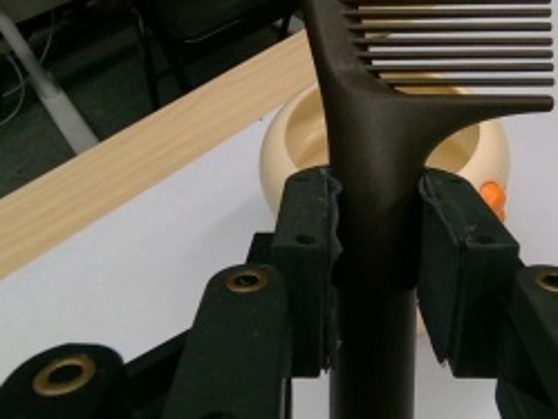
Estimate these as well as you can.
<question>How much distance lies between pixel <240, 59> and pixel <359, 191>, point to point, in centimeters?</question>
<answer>Approx. 157.4 cm.</answer>
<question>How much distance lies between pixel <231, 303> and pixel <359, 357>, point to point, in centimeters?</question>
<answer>Approx. 4.2 cm.</answer>
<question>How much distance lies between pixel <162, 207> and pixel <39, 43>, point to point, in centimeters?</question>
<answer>Approx. 170.1 cm.</answer>
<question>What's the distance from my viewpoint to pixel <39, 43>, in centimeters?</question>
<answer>Approx. 175.5 cm.</answer>
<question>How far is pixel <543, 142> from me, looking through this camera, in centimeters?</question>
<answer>Approx. 29.8 cm.</answer>
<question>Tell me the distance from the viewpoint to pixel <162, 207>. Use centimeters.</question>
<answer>Approx. 32.4 cm.</answer>
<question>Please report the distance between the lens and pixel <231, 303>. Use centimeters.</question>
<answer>Approx. 6.9 cm.</answer>
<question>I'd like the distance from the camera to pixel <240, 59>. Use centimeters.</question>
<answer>Approx. 159.0 cm.</answer>
